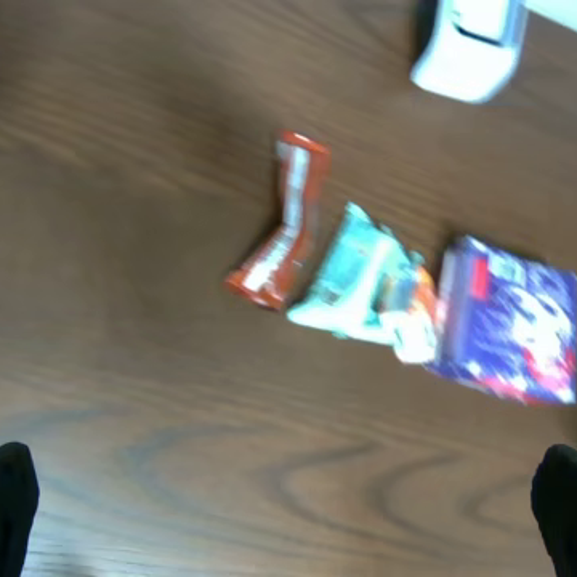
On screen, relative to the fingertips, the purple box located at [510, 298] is higher.
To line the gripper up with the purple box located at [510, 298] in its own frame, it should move 198 millimetres to the right and 136 millimetres down.
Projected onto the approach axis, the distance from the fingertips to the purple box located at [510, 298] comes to 336 millimetres.
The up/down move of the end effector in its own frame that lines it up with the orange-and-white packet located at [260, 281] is 110 millimetres down.
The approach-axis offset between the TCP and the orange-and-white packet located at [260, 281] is 316 millimetres.
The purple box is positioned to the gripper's right.
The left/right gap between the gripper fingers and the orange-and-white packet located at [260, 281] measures 20 millimetres to the left.
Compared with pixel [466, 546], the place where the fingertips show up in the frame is higher.
